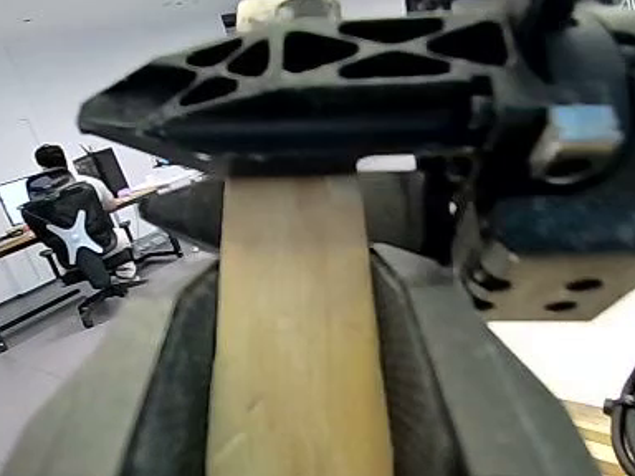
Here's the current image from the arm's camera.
How far from the camera would you say the surface at (166,473) is? 6.3 cm
How far does the surface at (280,237) lie from the point of view of this shot? 9.3 cm
the camera and the surface at (602,218) less than 20 cm apart? Write 1 for yes and 0 for no. 1
Check whether the distance from the camera to the surface at (450,376) exceeds 10 cm. Write 1 for yes and 0 for no. 0
How far does the camera sit from the surface at (252,407)? 7.7 cm
